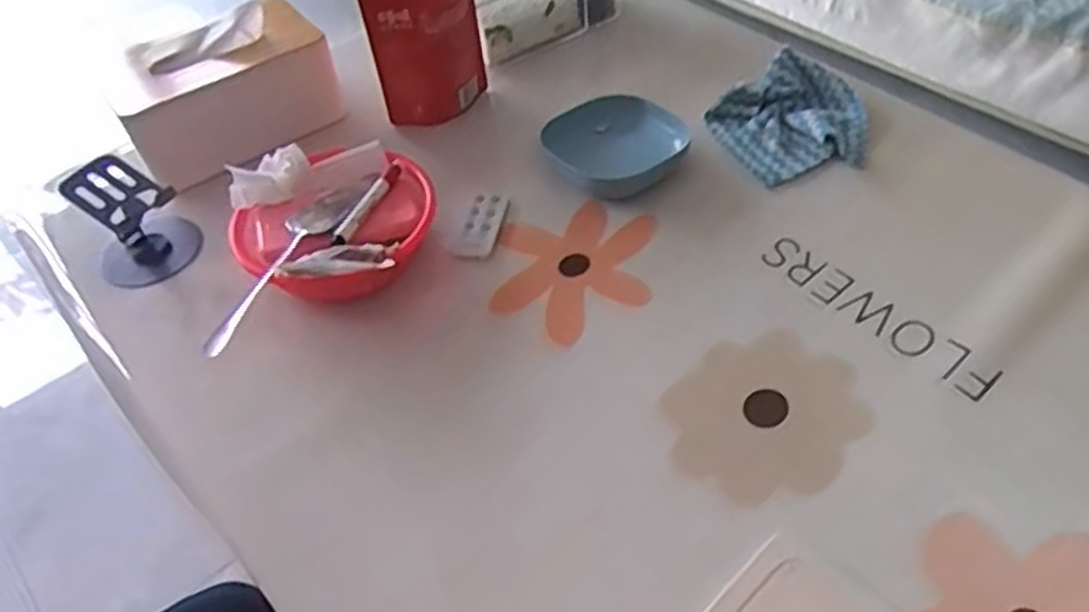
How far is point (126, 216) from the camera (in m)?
0.70
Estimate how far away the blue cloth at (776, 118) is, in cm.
82.3
